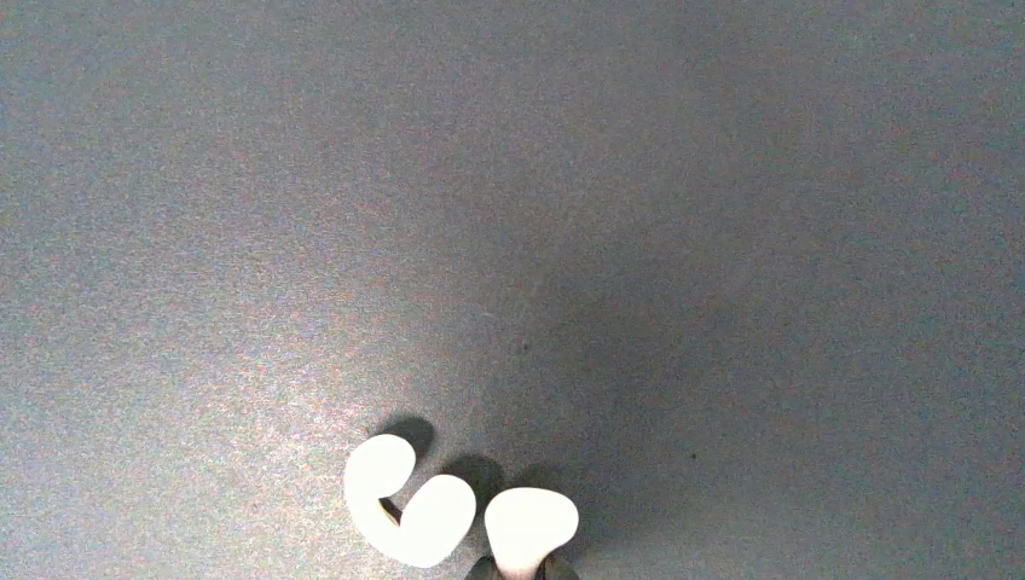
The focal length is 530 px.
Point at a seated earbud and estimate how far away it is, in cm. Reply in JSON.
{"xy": [417, 543], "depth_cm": 10.3}
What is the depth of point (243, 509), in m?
0.113
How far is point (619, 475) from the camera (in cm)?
11.1
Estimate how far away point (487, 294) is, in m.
0.110
